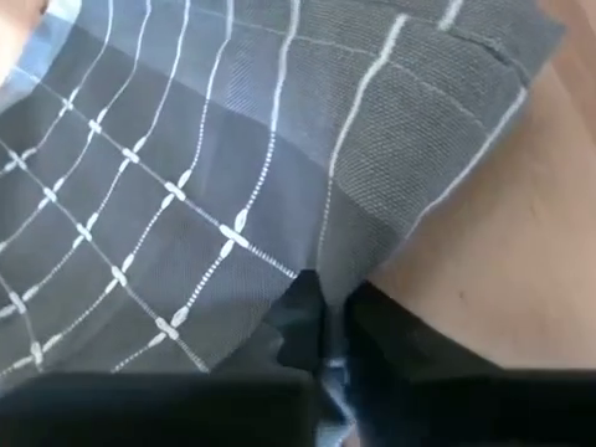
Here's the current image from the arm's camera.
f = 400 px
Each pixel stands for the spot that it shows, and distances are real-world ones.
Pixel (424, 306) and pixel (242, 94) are 90mm apart.
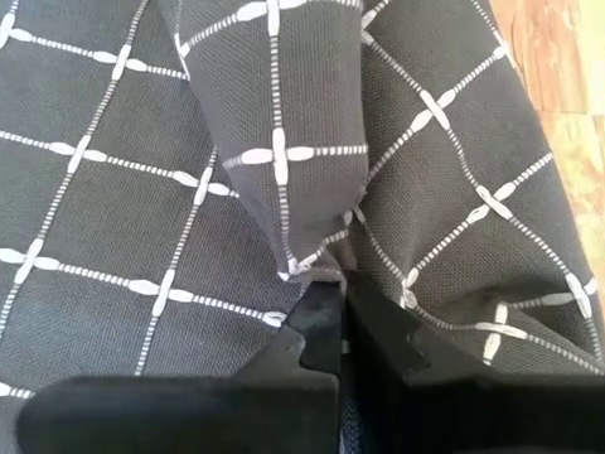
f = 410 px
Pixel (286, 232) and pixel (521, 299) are 64mm apart.
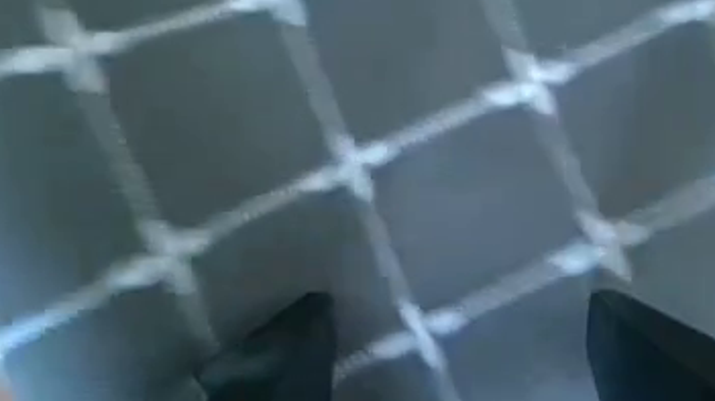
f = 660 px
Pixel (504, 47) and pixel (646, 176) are 33mm apart.
